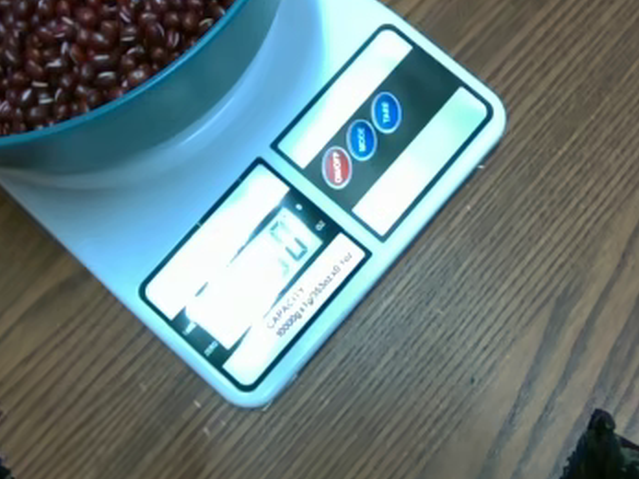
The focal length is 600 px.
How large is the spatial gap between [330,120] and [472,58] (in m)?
0.07

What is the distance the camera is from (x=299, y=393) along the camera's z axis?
0.732 ft

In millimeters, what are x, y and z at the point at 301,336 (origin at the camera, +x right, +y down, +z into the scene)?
(-7, 35, 214)

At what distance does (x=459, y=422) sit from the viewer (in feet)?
0.71

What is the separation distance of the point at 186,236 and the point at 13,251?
82 mm

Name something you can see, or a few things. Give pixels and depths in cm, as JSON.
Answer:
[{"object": "bowl", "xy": [146, 89], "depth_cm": 14.4}]

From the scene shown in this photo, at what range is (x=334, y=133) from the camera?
227 millimetres

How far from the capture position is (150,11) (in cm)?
20.0

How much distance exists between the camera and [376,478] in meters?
0.21

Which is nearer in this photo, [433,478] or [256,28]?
[256,28]

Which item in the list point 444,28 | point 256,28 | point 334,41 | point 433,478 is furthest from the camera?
point 444,28

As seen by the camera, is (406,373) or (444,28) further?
(444,28)

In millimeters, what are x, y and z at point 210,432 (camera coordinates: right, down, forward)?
(-41, 72, 221)

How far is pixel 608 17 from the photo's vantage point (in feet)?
0.83

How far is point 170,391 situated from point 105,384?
2.6 centimetres

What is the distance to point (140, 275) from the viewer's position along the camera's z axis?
21.7 centimetres

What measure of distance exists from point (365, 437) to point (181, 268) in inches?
3.60

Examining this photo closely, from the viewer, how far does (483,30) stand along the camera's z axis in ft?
0.84
